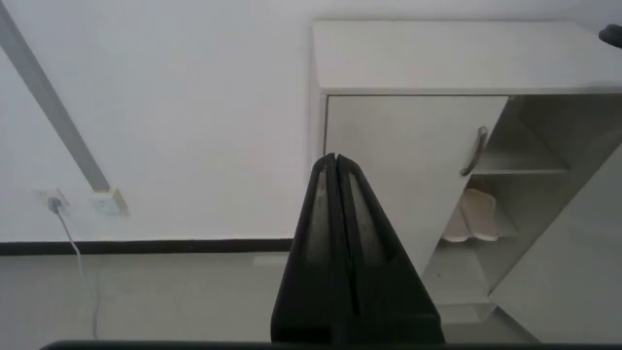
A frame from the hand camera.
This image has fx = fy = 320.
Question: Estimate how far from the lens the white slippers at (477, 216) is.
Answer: approx. 69.6 cm

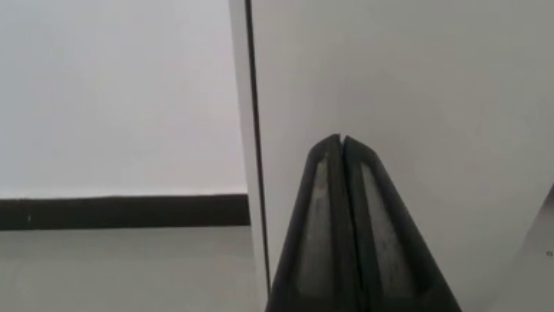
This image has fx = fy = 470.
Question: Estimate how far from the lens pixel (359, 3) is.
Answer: approx. 23.9 cm

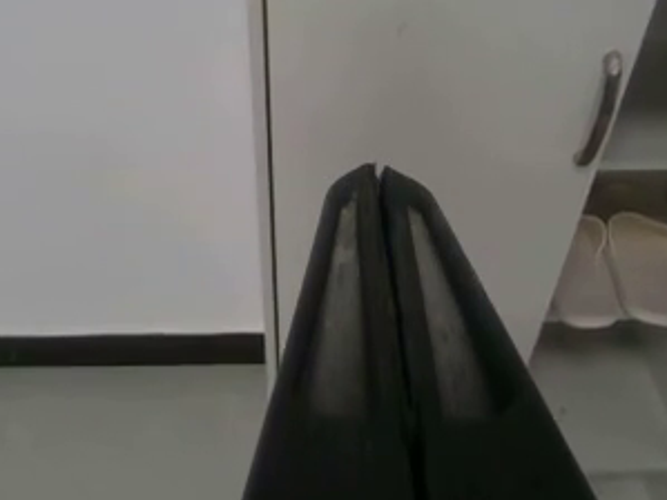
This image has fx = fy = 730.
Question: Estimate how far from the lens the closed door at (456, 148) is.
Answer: approx. 46.3 cm

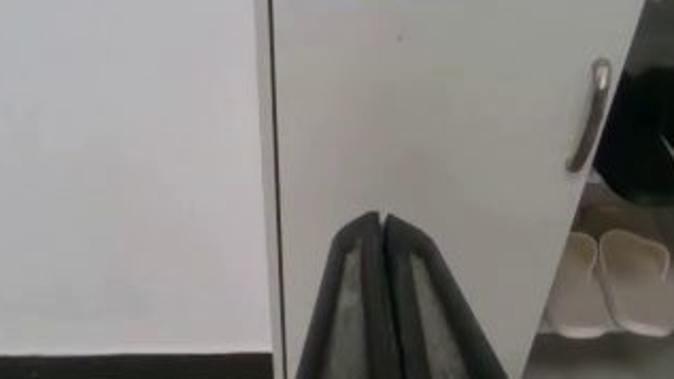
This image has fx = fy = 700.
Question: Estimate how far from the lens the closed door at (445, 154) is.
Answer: approx. 47.1 cm

